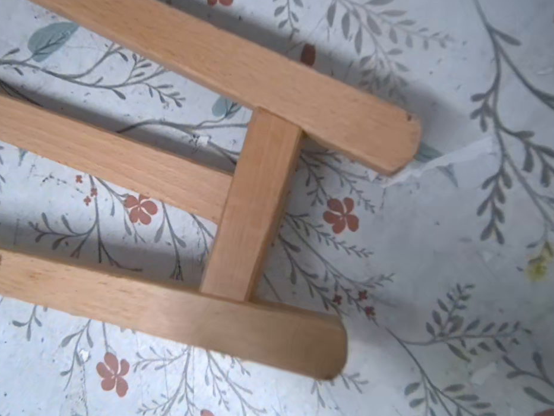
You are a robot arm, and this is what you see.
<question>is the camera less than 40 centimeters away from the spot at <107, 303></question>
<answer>Yes.</answer>
